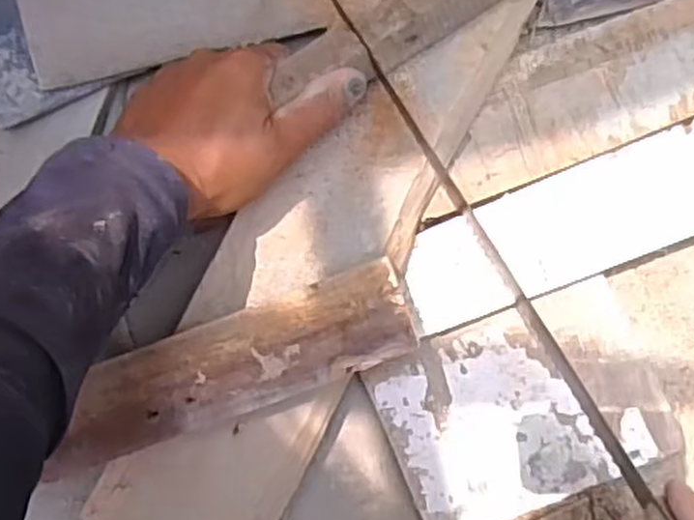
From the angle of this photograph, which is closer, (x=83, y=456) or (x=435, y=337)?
(x=83, y=456)

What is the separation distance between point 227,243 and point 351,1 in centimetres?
16.3

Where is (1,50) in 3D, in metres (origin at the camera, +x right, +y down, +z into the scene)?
(-0.207, -0.126, 0.457)

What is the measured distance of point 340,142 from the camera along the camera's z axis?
462 mm

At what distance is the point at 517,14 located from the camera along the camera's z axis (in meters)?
0.46

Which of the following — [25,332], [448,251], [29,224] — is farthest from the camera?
[448,251]

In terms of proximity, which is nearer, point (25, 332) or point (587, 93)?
point (25, 332)

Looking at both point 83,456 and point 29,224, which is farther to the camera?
point 83,456

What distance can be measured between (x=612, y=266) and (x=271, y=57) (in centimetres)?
24.7

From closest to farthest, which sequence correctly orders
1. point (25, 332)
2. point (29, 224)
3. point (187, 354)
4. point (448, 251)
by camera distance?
point (25, 332)
point (29, 224)
point (187, 354)
point (448, 251)

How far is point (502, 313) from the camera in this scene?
0.49m

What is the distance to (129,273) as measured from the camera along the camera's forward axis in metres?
0.34

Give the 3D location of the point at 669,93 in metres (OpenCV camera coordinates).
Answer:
(0.192, -0.099, 0.463)

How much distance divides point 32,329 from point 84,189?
79mm

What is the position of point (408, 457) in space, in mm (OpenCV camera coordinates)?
(39, 126, 496)

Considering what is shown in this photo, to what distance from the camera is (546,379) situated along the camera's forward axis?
49.1 centimetres

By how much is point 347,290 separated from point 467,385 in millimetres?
120

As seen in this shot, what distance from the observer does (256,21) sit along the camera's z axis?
46.7 centimetres

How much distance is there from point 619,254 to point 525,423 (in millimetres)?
122

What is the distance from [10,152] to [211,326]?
0.590 feet

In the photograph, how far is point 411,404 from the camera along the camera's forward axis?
0.49m

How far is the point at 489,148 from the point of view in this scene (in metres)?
0.47

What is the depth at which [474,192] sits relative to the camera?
0.47 meters
